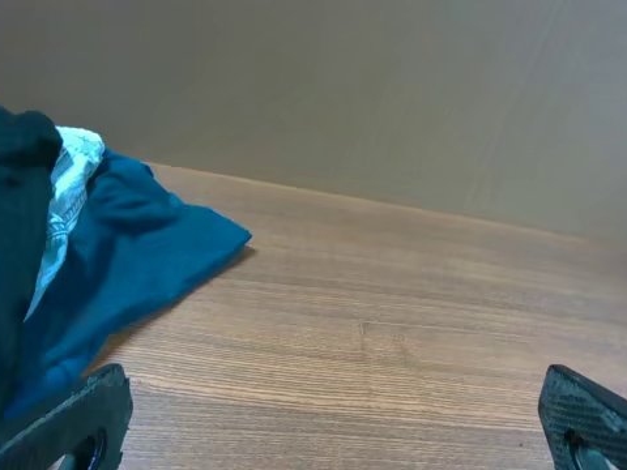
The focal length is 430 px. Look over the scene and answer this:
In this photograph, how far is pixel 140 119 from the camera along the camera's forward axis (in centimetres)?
58.2

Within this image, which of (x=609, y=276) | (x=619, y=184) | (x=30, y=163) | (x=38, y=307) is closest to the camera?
(x=38, y=307)

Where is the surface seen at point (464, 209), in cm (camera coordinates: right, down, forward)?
(23.4, -3.9, 64.4)

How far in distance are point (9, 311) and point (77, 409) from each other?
0.220 metres

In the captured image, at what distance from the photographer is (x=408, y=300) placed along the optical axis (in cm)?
43.0

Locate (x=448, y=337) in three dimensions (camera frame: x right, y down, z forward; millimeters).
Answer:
(127, 96, 390)

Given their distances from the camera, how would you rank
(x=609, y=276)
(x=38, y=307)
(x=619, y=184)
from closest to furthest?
(x=38, y=307) → (x=609, y=276) → (x=619, y=184)

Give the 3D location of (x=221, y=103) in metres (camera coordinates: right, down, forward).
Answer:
(-0.121, -0.174, 0.569)

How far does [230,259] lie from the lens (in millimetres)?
431

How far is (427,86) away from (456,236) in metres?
0.207

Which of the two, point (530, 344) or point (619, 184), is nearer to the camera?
point (530, 344)

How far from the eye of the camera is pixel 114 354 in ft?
1.018

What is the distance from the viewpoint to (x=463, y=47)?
1.720 feet

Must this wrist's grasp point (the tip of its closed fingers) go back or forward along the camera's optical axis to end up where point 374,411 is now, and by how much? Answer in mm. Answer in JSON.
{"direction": "forward", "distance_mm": 209}

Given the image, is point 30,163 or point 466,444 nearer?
point 466,444

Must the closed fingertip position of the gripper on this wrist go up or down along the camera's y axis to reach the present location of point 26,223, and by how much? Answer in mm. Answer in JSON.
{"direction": "up", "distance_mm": 42}

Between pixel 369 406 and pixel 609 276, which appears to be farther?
pixel 609 276

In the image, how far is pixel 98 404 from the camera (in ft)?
0.281

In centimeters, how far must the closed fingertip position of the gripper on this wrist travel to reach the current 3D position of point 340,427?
21.6

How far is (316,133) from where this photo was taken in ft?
1.927

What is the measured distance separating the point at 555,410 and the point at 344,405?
0.237 metres

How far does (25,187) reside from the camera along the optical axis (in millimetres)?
343

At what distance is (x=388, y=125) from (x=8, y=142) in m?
0.425

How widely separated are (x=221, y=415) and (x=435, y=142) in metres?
0.460

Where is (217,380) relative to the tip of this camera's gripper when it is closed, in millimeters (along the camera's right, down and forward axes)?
(-73, 70, 211)

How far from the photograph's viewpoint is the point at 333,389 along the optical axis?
31.6cm

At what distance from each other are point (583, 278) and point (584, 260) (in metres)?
0.064
